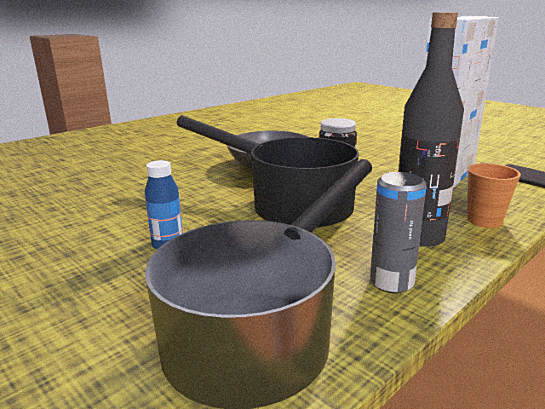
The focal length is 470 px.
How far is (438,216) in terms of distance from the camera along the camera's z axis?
62.3 centimetres

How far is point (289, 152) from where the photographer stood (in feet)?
2.69

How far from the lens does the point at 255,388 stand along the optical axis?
0.38 m

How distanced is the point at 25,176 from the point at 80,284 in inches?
17.98

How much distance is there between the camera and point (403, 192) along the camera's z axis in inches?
19.03

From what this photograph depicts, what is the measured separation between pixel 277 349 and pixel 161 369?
0.426 ft

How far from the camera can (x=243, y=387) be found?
0.38 metres

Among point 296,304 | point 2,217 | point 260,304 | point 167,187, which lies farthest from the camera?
point 2,217

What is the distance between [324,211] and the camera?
1.697 ft

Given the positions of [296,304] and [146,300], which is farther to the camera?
[146,300]

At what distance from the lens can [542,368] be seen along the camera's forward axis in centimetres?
164.0

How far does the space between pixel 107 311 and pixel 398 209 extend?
1.097 ft

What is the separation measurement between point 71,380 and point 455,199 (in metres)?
0.63

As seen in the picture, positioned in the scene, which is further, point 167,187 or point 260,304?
point 167,187

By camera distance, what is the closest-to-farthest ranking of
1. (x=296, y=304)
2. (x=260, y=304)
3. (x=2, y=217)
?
(x=296, y=304) → (x=260, y=304) → (x=2, y=217)

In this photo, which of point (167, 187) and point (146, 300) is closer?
point (146, 300)

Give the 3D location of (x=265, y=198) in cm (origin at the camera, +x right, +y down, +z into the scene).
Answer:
(-1.0, -1.0, 71.1)

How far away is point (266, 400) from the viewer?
39.0cm

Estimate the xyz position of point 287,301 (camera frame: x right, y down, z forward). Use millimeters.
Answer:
(17, 108, 523)

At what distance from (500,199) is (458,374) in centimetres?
119.2

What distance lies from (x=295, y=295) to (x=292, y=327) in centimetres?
14.7

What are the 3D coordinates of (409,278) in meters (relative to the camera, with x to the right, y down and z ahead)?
(0.157, 0.085, 0.528)

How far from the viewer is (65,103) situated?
1.97 m
